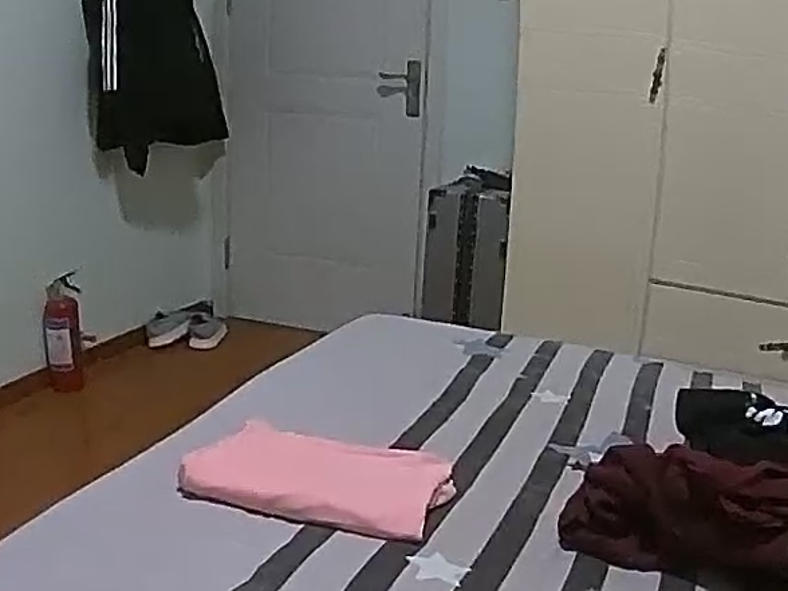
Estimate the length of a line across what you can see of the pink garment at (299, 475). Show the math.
Actual span ≈ 32.1 cm
Edges: (189, 454), (441, 502)
Span in the image = √((441 - 189)² + (502 - 454)²) = 257 px
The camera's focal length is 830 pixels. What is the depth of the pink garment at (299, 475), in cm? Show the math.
Distance = focal length × actual span / span in the image = 830 × 32.1 / 257 = 103.7 cm
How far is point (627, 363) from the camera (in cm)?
147.4
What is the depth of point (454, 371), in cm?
142.0
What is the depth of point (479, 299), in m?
2.362
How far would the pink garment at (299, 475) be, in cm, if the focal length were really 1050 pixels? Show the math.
Distance = focal length × actual span / span in the image = 1050 × 32.1 / 257 = 131.1 cm
